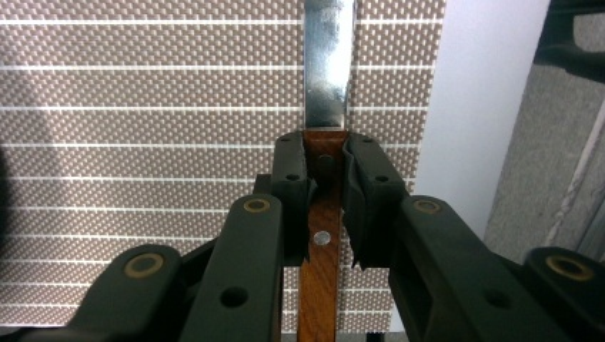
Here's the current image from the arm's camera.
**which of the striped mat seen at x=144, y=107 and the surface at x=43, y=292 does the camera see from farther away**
the surface at x=43, y=292

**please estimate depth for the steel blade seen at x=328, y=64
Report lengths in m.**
0.096 m

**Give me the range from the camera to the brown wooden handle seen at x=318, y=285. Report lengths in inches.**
4.4 in

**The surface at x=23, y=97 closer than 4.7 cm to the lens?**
no

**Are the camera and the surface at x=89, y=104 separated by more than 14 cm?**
no

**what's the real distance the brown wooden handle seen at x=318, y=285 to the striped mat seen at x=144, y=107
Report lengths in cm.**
8.6 cm

